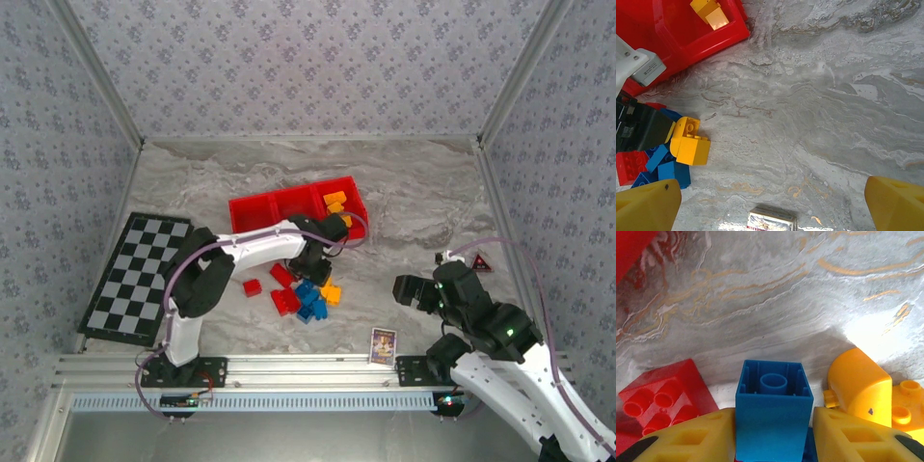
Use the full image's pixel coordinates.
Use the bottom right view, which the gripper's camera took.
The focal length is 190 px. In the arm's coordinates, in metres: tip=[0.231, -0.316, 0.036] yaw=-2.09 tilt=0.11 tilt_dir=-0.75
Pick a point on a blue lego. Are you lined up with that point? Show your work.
Blue lego: at (773, 421)
Spot straight below the gripper: (774, 418)
Error right in the picture ≈ -0.001 m
Error up in the picture ≈ 0.008 m
Picture right, in the arm's axes = (cos(yaw), sin(yaw)) = (cos(-2.09), sin(-2.09)) = (-0.496, -0.868)
Picture up, in the arm's axes = (-sin(yaw), cos(yaw)) = (0.868, -0.496)
Move = error right × picture right + error up × picture up = -0.001 × (-0.496, -0.868) + 0.008 × (0.868, -0.496) = (0.007, -0.003) m
Goal = tip + move = (0.231, -0.316) + (0.007, -0.003) = (0.238, -0.319) m
Distance to move = √(0.007² + (-0.003)²) = 0.008 m
Lined up (within 0.02 m)? 0.008 < 0.02, so yes
